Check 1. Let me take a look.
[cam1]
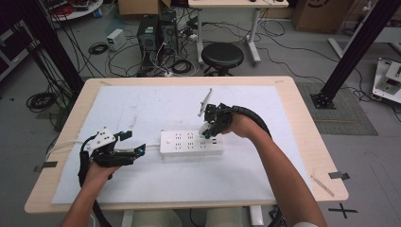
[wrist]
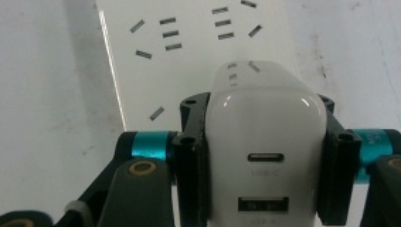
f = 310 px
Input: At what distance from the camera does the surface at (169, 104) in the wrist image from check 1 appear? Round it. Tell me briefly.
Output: Somewhere near 6 inches.
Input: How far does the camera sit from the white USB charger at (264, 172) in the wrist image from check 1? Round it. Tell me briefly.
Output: 3 inches from the camera.
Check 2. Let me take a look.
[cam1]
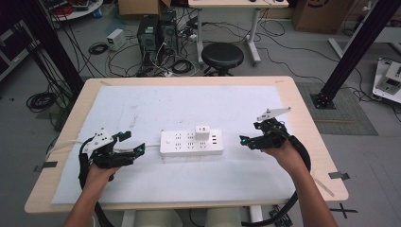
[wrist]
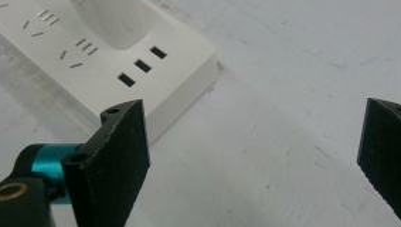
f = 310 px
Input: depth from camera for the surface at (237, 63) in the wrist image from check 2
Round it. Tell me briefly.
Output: That's 9 inches.
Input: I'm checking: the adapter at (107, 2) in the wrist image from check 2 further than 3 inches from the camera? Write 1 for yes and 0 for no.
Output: 1
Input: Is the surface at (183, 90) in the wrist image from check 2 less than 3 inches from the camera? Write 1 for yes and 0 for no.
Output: 0
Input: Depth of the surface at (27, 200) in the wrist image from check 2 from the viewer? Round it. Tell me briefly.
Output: Close to 3 inches.
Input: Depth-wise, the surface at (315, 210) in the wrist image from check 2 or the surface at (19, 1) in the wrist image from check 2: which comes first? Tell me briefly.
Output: It looks like the surface at (315, 210) in the wrist image from check 2 is nearer.
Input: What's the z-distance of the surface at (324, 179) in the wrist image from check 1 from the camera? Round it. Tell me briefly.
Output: Its depth is about 3 inches.
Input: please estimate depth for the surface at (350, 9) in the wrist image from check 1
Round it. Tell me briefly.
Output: Estimated at 7 inches.
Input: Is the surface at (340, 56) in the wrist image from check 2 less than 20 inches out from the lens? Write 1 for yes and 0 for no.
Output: 1
